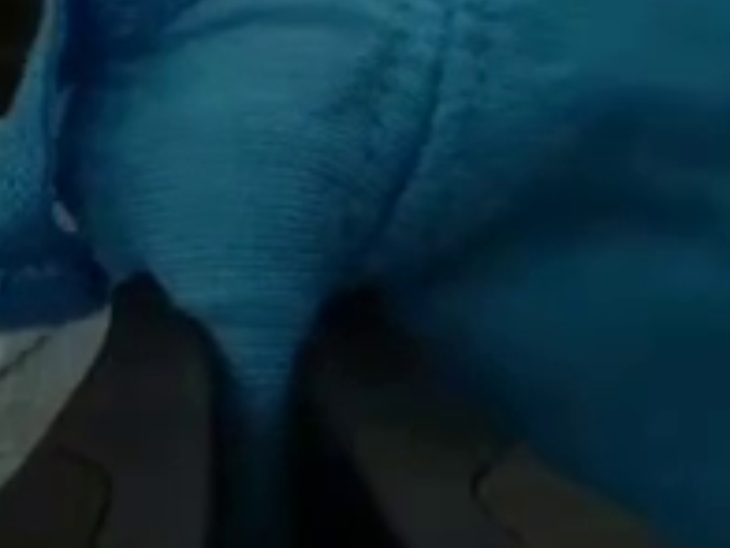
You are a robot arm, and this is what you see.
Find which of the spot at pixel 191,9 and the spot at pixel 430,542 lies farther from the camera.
The spot at pixel 191,9
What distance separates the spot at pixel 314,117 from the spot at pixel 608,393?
3.7 cm
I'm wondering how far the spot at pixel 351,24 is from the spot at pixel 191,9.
1.6 cm
